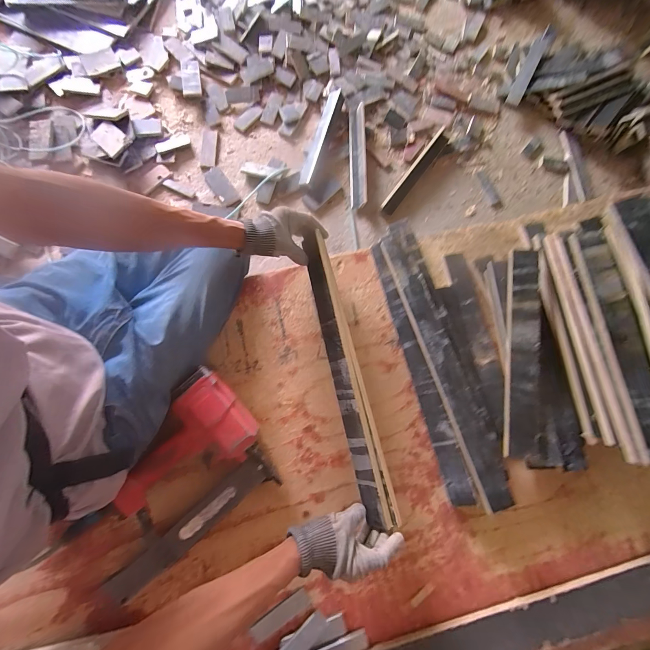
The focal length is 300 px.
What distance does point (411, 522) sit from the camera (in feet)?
1.773

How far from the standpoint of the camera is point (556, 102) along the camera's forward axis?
155.0 centimetres

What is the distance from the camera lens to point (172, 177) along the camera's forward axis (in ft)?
4.653

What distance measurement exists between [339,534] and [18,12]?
2.959 meters

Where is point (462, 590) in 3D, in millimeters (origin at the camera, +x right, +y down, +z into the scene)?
(238, 462, 520)

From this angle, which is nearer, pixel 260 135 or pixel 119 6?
pixel 260 135

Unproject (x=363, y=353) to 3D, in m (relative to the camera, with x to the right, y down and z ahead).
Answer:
(0.077, 0.057, 0.598)

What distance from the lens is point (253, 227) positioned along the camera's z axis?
18.99 inches

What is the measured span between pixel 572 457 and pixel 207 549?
66.4cm

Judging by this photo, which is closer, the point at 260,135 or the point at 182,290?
the point at 182,290

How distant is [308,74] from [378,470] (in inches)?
73.18

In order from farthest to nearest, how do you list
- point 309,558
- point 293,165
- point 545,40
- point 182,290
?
1. point 545,40
2. point 293,165
3. point 182,290
4. point 309,558

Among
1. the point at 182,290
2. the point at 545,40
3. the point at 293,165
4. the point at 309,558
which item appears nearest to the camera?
the point at 309,558

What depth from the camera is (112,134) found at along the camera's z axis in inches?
57.55

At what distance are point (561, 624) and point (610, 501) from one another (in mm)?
229

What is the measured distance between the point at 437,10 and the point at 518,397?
233.5cm

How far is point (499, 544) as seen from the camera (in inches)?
21.16

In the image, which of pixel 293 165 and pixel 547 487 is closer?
pixel 547 487

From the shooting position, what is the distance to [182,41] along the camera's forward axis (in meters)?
1.565

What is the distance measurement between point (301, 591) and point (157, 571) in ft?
0.788

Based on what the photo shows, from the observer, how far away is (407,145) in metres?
1.488

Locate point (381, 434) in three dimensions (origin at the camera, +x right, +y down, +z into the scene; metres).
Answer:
(0.108, 0.207, 0.566)

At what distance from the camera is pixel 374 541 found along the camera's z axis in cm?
47.9
